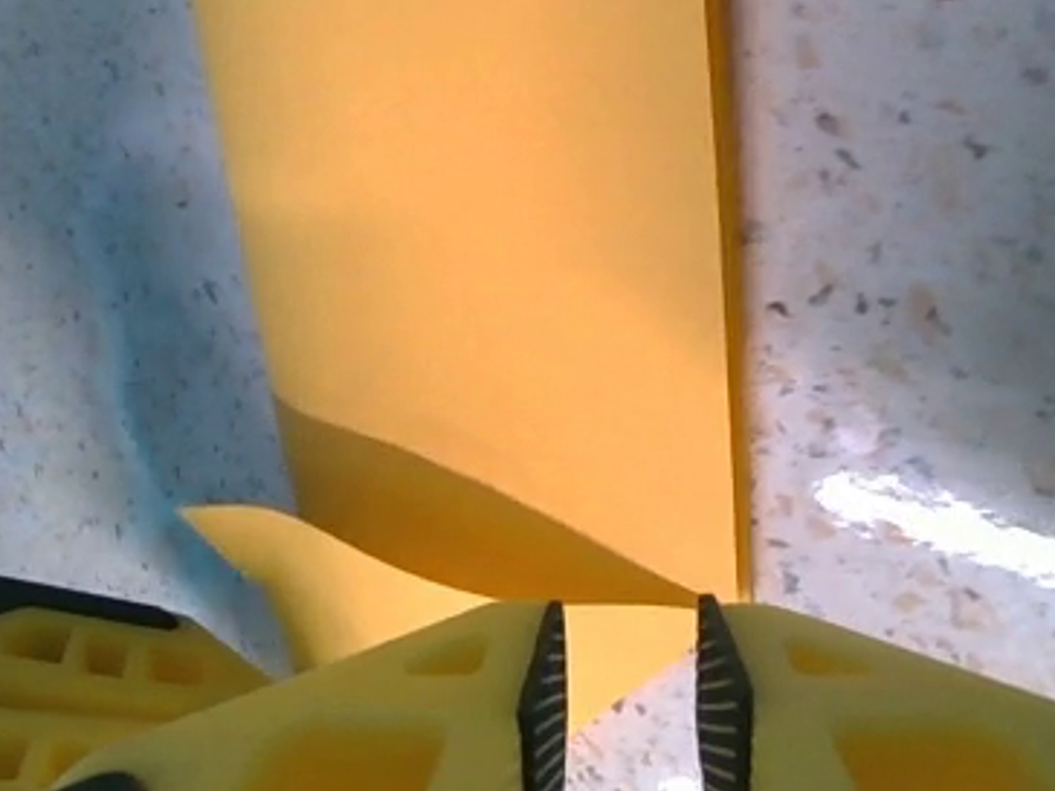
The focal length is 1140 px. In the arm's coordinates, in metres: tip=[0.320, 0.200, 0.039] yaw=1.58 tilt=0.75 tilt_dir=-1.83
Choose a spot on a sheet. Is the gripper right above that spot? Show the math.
Sheet: at (468, 108)
Going straight down, the gripper lands at: (843, 506)
Gap right in the picture ~ -0.051 m
Gap up in the picture ~ 0.036 m
Picture right, in the arm's axes = (cos(yaw), sin(yaw)) = (cos(1.58), sin(1.58)) = (-0.009, 1.000)
Picture up, in the arm's axes = (-sin(yaw), cos(yaw)) = (-1.000, -0.009)
Move = gap right * picture right + gap up * picture up = -0.051 * (-0.009, 1.000) + 0.036 * (-1.000, -0.009) = (-0.036, -0.051) m
Target = tip + move = (0.320, 0.200) + (-0.036, -0.051) = (0.284, 0.149) m
Distance to move = sqrt((-0.036)**2 + (-0.051)**2) = 0.062 m
Lined up (within 0.02 m)? 0.062 >= 0.02, so no
